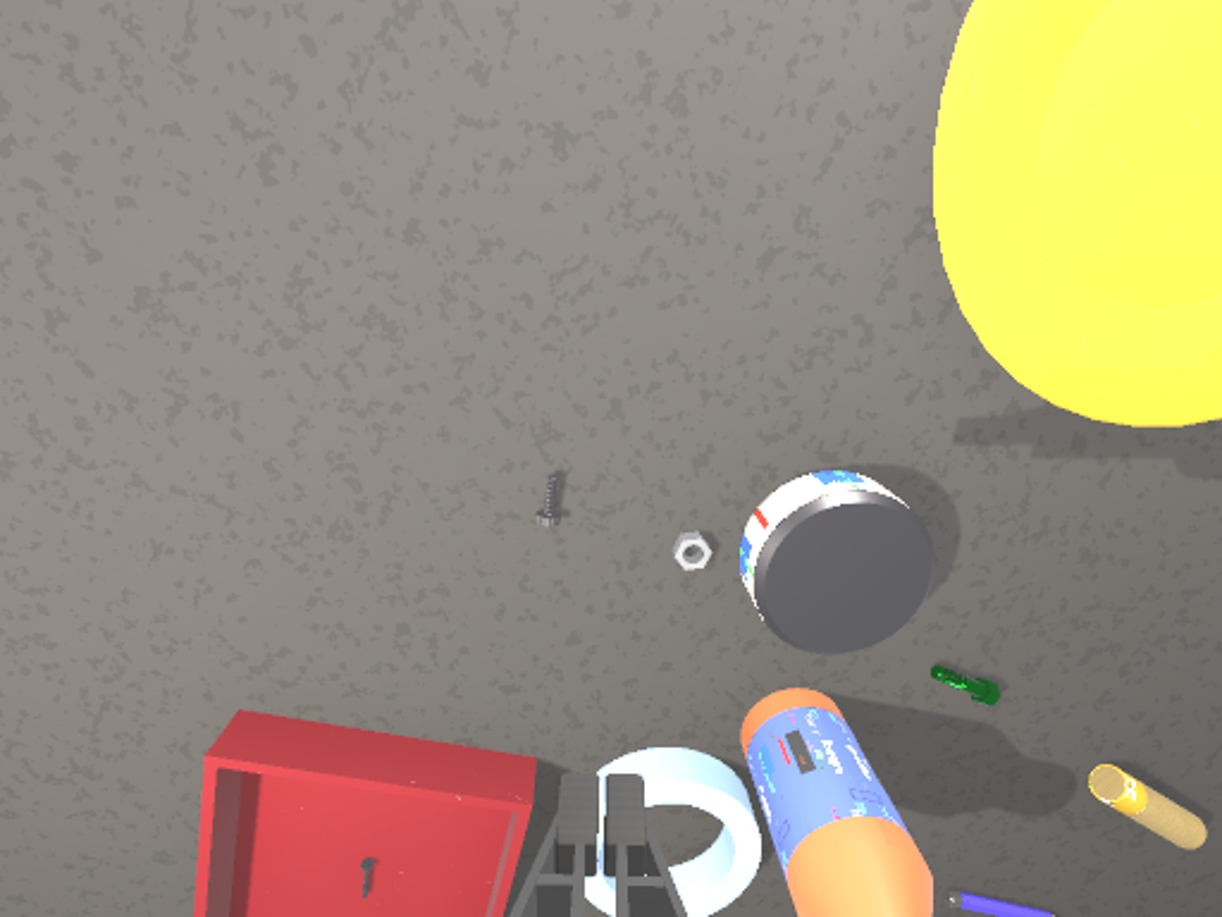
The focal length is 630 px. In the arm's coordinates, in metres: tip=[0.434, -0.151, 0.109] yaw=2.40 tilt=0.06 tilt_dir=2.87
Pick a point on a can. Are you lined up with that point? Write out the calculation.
Can: at (836, 562)
Going straight down, the gripper lands at: (588, 462)
Offset right in the picture ≈ 0.112 m
Offset up in the picture ≈ -0.035 m
Picture right, in the arm's axes = (cos(yaw), sin(yaw)) = (cos(2.40), sin(2.40)) = (-0.737, 0.675)
Picture up, in the arm's axes = (-sin(yaw), cos(yaw)) = (-0.675, -0.737)
Move = offset right × picture right + offset up × picture up = 0.112 × (-0.737, 0.675) + (-0.035) × (-0.675, -0.737) = (-0.059, 0.101) m
Goal = tip + move = (0.434, -0.151) + (-0.059, 0.101) = (0.375, -0.050) m
Length of the move = √((-0.059)² + 0.101²) = 0.117 m
Lined up (within 0.02 m)? 0.117 ≥ 0.02, so no
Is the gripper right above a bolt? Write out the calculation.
Bolt: at (550, 505)
Going straight down, the gripper lands at: (588, 462)
Offset right in the picture ≈ -0.018 m
Offset up in the picture ≈ -0.018 m
Picture right, in the arm's axes = (cos(yaw), sin(yaw)) = (cos(2.40), sin(2.40)) = (-0.737, 0.675)
Picture up, in the arm's axes = (-sin(yaw), cos(yaw)) = (-0.675, -0.737)
Move = offset right × picture right + offset up × picture up = -0.018 × (-0.737, 0.675) + (-0.018) × (-0.675, -0.737) = (0.025, 0.001) m
Goal = tip + move = (0.434, -0.151) + (0.025, 0.001) = (0.459, -0.150) m
Length of the move = √(0.025² + 0.001²) = 0.025 m
Lined up (within 0.02 m)? 0.025 ≥ 0.02, so no
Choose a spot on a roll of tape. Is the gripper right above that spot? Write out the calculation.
Roll of tape: at (710, 791)
Going straight down, the gripper lands at: (588, 462)
Offset right in the picture ≈ 0.066 m
Offset up in the picture ≈ -0.176 m
Picture right, in the arm's axes = (cos(yaw), sin(yaw)) = (cos(2.40), sin(2.40)) = (-0.737, 0.675)
Picture up, in the arm's axes = (-sin(yaw), cos(yaw)) = (-0.675, -0.737)
Move = offset right × picture right + offset up × picture up = 0.066 × (-0.737, 0.675) + (-0.176) × (-0.675, -0.737) = (0.070, 0.174) m
Goal = tip + move = (0.434, -0.151) + (0.070, 0.174) = (0.504, 0.023) m
Length of the move = √(0.070² + 0.174²) = 0.188 m
Lined up (within 0.02 m)? 0.188 ≥ 0.02, so no
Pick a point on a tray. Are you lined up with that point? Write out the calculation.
Tray: at (335, 829)
Going straight down, the gripper lands at: (588, 462)
Offset right in the picture ≈ -0.141 m
Offset up in the picture ≈ -0.220 m
Picture right, in the arm's axes = (cos(yaw), sin(yaw)) = (cos(2.40), sin(2.40)) = (-0.737, 0.675)
Picture up, in the arm's axes = (-sin(yaw), cos(yaw)) = (-0.675, -0.737)
Move = offset right × picture right + offset up × picture up = -0.141 × (-0.737, 0.675) + (-0.220) × (-0.675, -0.737) = (0.252, 0.067) m
Goal = tip + move = (0.434, -0.151) + (0.252, 0.067) = (0.686, -0.084) m
Length of the move = √(0.252² + 0.067²) = 0.261 m
Lined up (within 0.02 m)? 0.261 ≥ 0.02, so no
